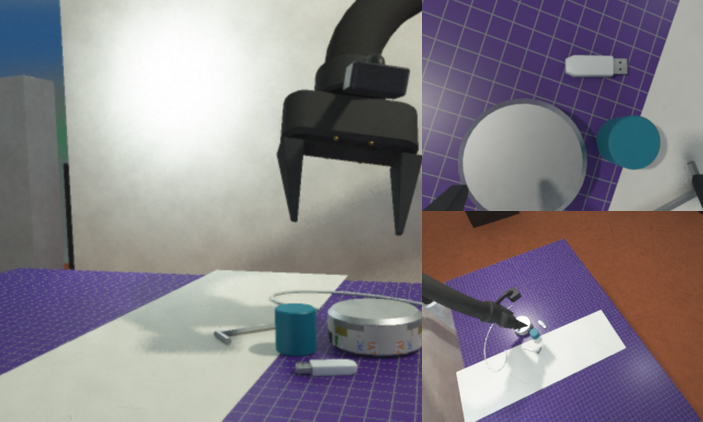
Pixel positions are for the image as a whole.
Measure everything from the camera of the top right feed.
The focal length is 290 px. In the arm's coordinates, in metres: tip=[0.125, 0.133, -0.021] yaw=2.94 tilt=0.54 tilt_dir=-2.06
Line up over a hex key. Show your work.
Hex key: pixel (667, 205)
Going straight down, the gripper lands at: (561, 162)
Offset right in the picture ≈ 0.090 m
Offset up in the picture ≈ -0.045 m
Picture right, in the arm's axes = (cos(yaw), sin(yaw)) = (cos(2.94), sin(2.94)) = (-0.980, 0.200)
Picture up, in the arm's axes = (-sin(yaw), cos(yaw)) = (-0.200, -0.980)
Move = offset right · picture right + offset up · picture up = 0.090 · (-0.980, 0.200) + (-0.045) · (-0.200, -0.980) = (-0.079, 0.062) m
Target = tip + move = (0.125, 0.133) + (-0.079, 0.062) = (0.046, 0.195) m
Length of the move = √((-0.079)² + 0.062²) = 0.100 m
Lined up before the move (within 0.02 m)? 0.100 ≥ 0.02, so no
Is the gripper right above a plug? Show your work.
Plug: pixel (595, 65)
Going straight down, the gripper lands at: (561, 162)
Offset right in the picture ≈ 0.032 m
Offset up in the picture ≈ 0.070 m
Picture right, in the arm's axes = (cos(yaw), sin(yaw)) = (cos(2.94), sin(2.94)) = (-0.980, 0.200)
Picture up, in the arm's axes = (-sin(yaw), cos(yaw)) = (-0.200, -0.980)
Move = offset right · picture right + offset up · picture up = 0.032 · (-0.980, 0.200) + 0.070 · (-0.200, -0.980) = (-0.045, -0.062) m
Target = tip + move = (0.125, 0.133) + (-0.045, -0.062) = (0.080, 0.071) m
Length of the move = √((-0.045)² + (-0.062)²) = 0.077 m
Lined up (within 0.02 m)? 0.077 ≥ 0.02, so no
